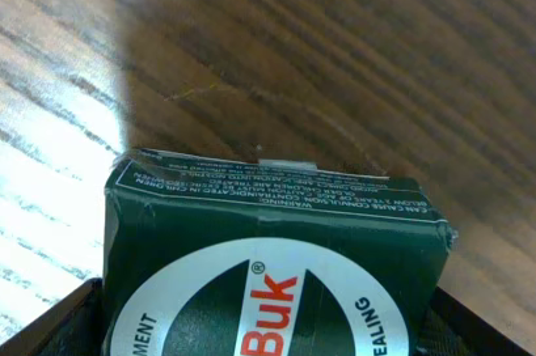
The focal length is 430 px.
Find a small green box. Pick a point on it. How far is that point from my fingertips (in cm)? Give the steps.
Where the fingertips would meet: at (239, 299), depth: about 9.5 cm
Small green box: at (274, 261), depth: about 7.1 cm
Forward = object depth - fingertip depth = 7.1 - 9.5 = -2.4 cm
Right of the fingertips: about 0.6 cm
Down from the fingertips: about -1.5 cm
Distance = sqrt(forward^2 + right^2 + down^2) = sqrt((-2.4)^2 + 0.6^2 + (-1.5)^2) = 2.9 cm
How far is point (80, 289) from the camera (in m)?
0.084
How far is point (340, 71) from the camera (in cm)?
8.8
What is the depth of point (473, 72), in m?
0.089
